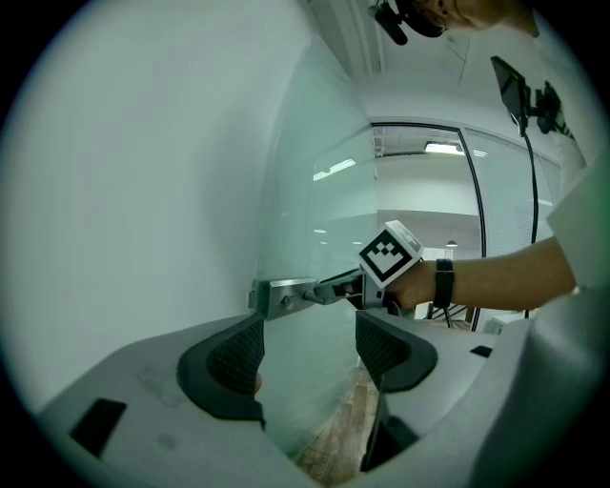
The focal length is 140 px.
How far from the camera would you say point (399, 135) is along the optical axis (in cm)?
194.4

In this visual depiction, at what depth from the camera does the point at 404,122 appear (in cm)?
91.0

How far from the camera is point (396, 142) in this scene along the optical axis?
7.004 ft

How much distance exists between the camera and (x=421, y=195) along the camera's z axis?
7.624 feet

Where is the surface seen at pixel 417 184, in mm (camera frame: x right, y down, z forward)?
(2203, -1175, 2347)

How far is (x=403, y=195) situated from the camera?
2466 millimetres

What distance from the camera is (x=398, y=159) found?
8.183 ft

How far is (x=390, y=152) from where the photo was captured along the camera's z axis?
8.031ft

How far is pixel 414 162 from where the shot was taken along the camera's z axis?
2.366 m

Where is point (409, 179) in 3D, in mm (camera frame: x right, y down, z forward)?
(2053, -1283, 2415)

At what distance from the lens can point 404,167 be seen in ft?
8.034
